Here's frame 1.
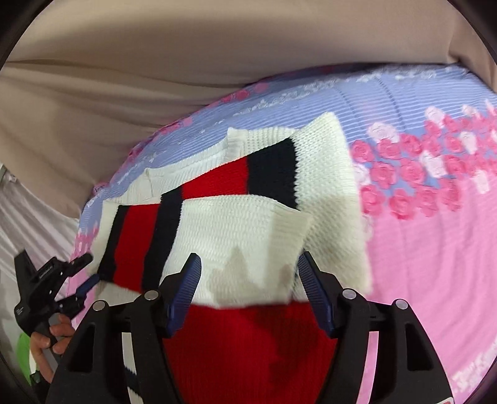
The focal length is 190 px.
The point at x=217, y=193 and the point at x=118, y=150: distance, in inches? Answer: 19.2 inches
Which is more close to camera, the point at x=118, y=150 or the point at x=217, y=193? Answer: the point at x=217, y=193
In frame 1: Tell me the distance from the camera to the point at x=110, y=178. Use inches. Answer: 22.9 inches
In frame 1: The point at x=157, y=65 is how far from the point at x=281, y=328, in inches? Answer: 17.6 inches
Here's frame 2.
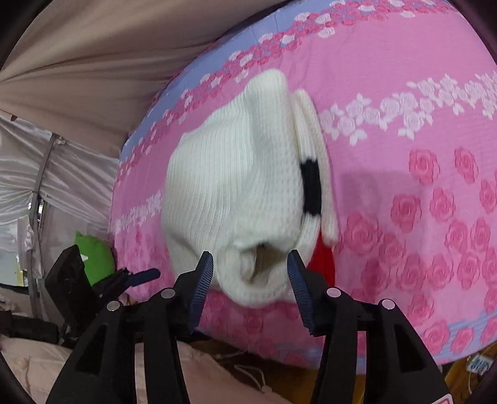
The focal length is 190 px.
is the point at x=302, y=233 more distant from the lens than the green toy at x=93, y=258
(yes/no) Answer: no
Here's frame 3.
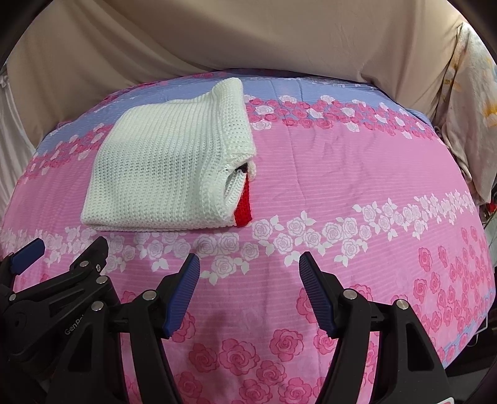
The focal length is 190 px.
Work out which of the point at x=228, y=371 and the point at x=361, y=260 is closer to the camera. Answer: the point at x=228, y=371
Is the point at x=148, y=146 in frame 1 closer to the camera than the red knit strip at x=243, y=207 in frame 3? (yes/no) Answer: no
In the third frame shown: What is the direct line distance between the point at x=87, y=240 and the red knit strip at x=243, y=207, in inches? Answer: 8.7 inches
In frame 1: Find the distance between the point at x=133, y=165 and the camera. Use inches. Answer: 17.6 inches
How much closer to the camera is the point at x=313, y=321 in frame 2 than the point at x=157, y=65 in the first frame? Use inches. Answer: 7.5 inches
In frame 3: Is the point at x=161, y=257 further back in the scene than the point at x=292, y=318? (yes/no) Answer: yes
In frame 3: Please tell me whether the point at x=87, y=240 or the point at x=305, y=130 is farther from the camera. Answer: the point at x=305, y=130
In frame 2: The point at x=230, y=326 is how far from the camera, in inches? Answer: 8.6 inches
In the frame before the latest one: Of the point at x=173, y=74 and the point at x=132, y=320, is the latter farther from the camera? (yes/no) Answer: no
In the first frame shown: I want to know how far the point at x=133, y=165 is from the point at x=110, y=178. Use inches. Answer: 10.0 inches
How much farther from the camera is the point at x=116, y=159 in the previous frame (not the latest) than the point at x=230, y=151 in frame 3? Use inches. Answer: 25.4 inches
